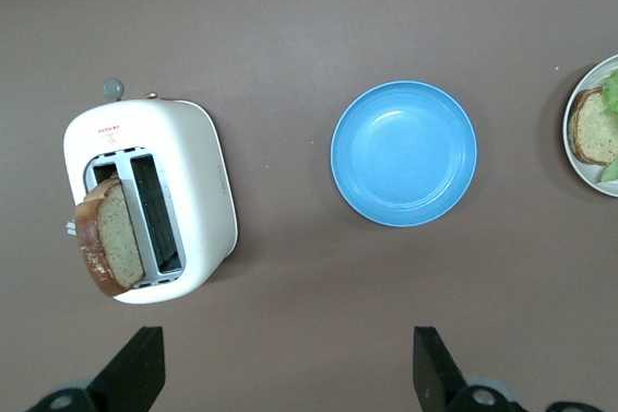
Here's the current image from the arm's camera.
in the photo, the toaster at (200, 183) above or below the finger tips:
above
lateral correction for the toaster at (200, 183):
left
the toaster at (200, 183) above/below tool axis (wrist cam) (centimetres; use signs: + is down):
-2.6
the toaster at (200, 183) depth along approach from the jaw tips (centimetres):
31.9
